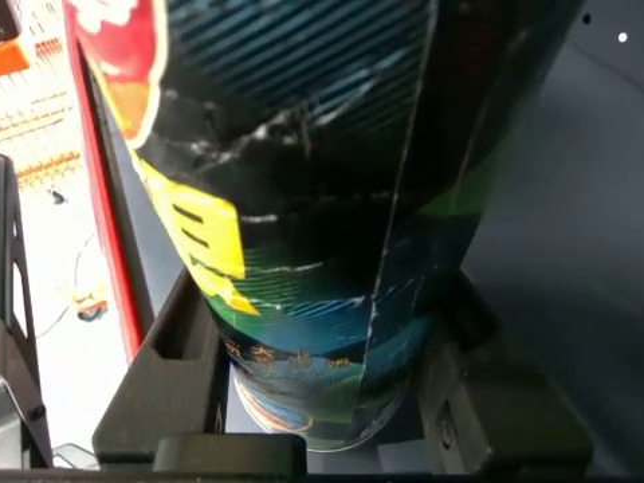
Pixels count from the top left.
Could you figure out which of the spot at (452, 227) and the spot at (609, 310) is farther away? The spot at (609, 310)
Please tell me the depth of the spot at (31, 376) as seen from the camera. Roughly 12.5 inches
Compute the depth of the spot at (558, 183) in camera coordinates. Roughly 9.2 inches
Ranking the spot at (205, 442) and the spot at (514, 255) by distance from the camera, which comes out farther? The spot at (514, 255)
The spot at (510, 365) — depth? Roughly 3.3 inches
